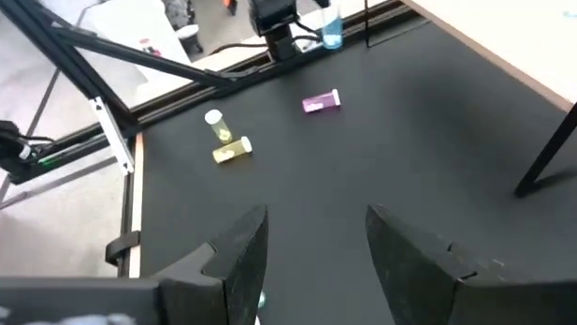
Tell me which of pixel [275, 238] and pixel [258, 134] sits nearer to the lens.
Answer: pixel [275, 238]
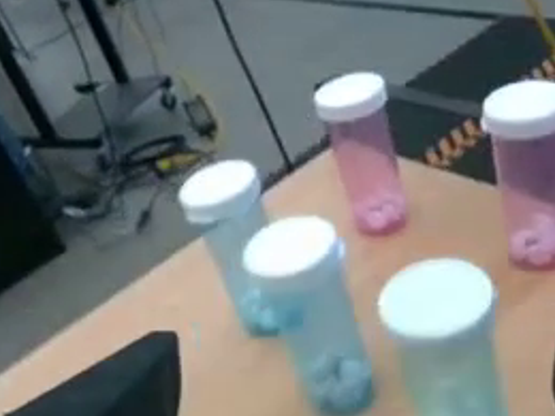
Tell me which of pixel [334, 201] and pixel [82, 286] sits nearer to the lens.
Answer: pixel [334, 201]
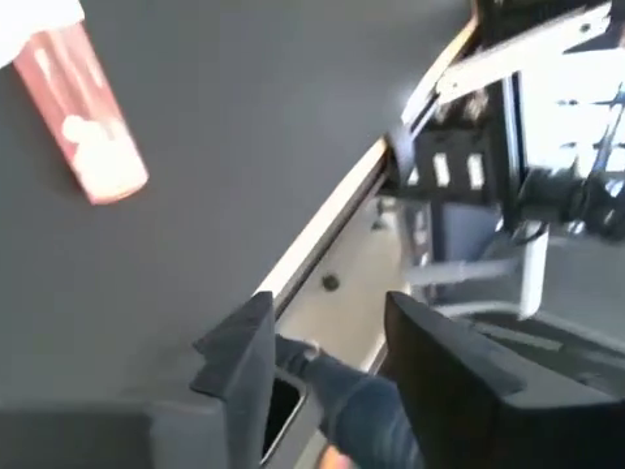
Tell me which of pixel [348, 232] and pixel [8, 255] sits nearer to the lens.
Answer: pixel [8, 255]
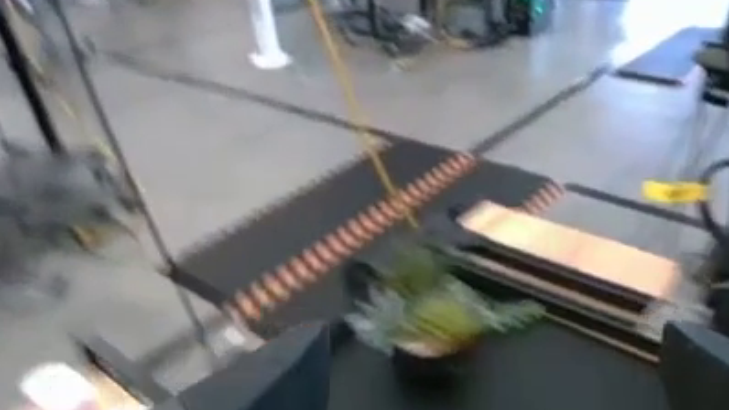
Tell me which of pixel [50, 268] and pixel [189, 312] sits nearer to the lens.
Answer: pixel [189, 312]
